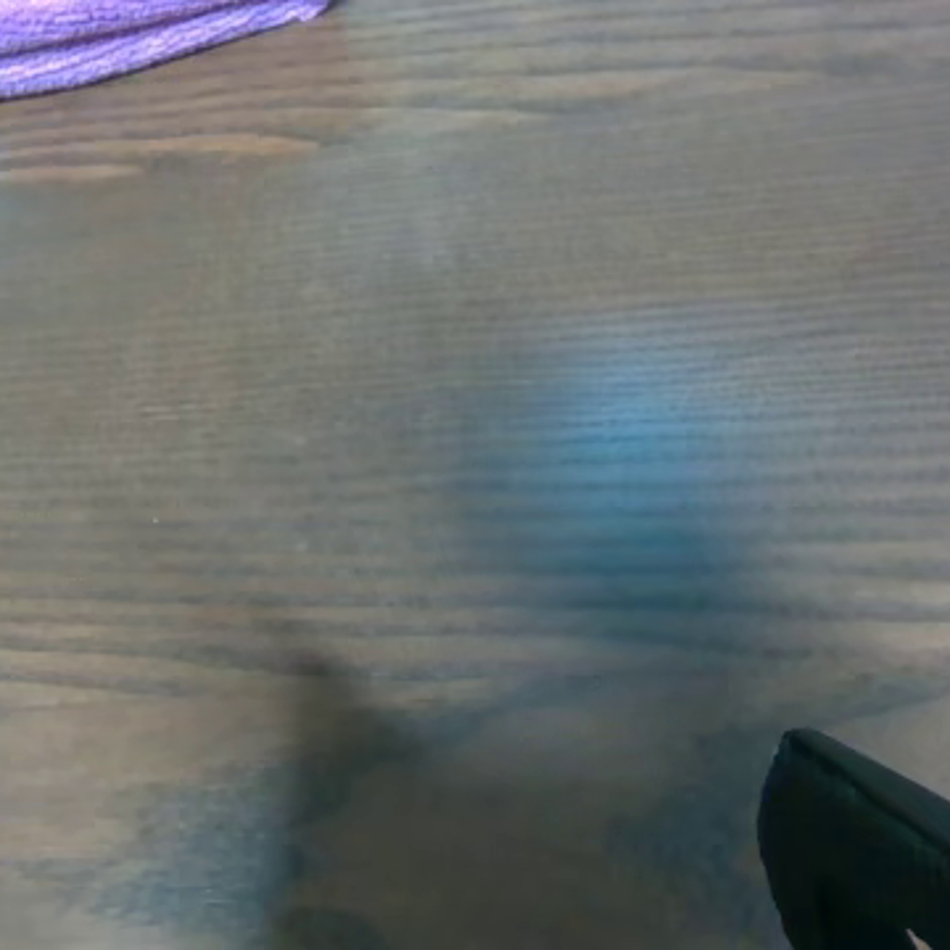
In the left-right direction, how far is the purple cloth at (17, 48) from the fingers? In the left-right direction, the purple cloth at (17, 48) is displaced from the claw by 0.120m to the left.
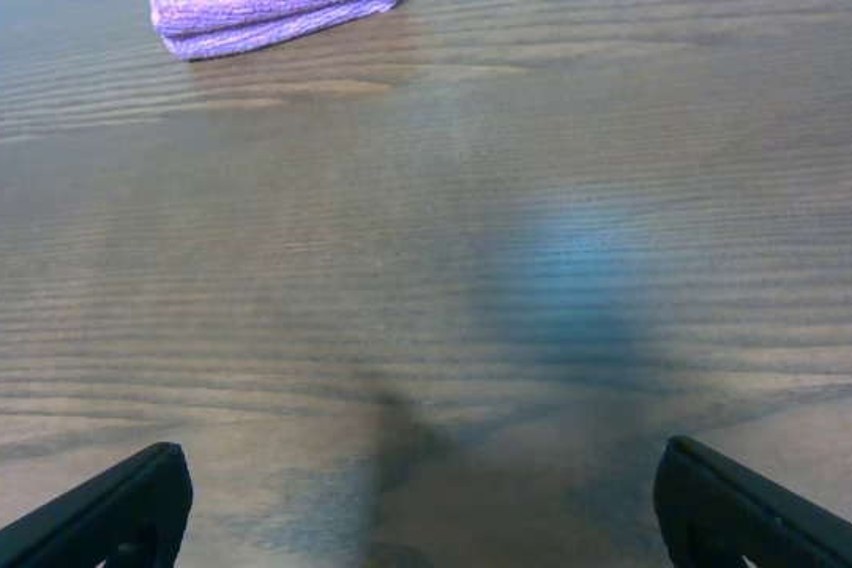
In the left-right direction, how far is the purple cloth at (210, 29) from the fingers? In the left-right direction, the purple cloth at (210, 29) is displaced from the claw by 0.120m to the left.
